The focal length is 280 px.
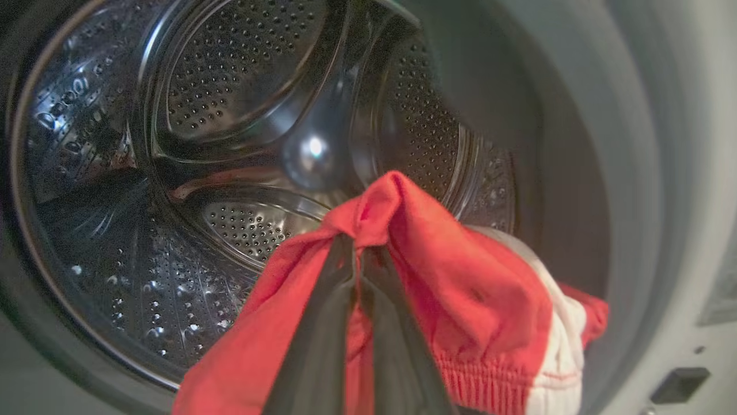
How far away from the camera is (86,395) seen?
169 mm

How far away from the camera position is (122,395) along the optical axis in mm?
189

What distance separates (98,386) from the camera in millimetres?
180

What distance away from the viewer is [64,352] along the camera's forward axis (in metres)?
0.174

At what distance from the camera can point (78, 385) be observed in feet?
0.555

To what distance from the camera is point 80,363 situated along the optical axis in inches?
7.06

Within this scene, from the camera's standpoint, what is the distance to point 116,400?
0.183m
